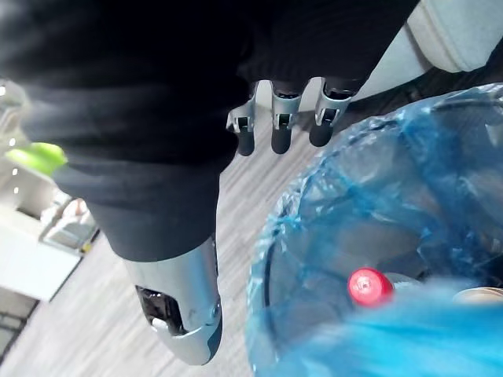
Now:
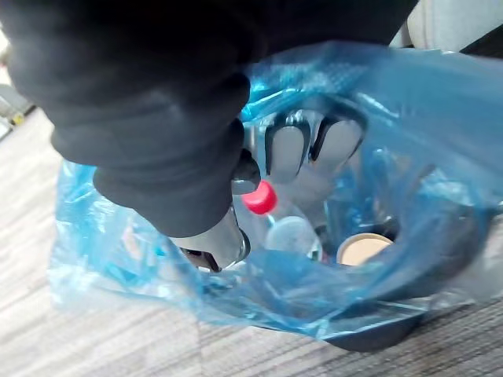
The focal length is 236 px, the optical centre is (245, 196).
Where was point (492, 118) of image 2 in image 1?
out of view
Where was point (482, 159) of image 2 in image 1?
out of view
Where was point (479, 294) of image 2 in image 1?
out of view
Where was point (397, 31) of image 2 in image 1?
on the gripper
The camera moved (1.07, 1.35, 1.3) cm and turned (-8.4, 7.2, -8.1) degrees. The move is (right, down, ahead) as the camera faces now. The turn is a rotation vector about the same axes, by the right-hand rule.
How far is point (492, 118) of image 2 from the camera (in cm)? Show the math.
Same point in image 1: out of view, so can't triangulate
Estimated depth ≈ 11.0 cm
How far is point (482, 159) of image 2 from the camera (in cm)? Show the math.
Same point in image 1: out of view, so can't triangulate
Estimated depth ≈ 13.0 cm
